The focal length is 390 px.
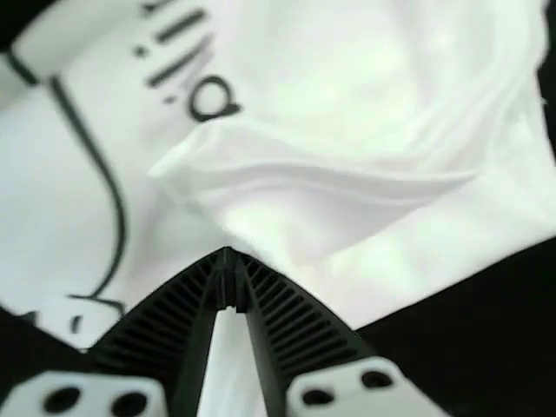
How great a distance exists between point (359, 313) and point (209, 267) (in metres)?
0.06

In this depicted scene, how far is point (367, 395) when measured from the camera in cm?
7.7

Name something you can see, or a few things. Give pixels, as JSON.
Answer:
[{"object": "white shirt", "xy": [347, 130]}]

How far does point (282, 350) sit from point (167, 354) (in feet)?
0.09

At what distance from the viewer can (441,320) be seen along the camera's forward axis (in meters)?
0.15

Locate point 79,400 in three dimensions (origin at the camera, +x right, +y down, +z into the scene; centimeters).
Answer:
(-3.5, 3.6, 7.3)

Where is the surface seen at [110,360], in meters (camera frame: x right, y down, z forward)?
(-0.034, 0.034, 0.085)

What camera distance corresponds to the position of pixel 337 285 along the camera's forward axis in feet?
0.49

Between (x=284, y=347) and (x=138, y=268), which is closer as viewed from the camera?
(x=284, y=347)

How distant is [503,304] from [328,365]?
3.65 inches

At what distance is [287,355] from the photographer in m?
0.09

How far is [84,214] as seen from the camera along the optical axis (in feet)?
0.46

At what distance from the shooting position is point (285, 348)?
94mm

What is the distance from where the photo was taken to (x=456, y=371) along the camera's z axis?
0.503ft

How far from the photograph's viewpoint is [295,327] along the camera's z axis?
99 millimetres
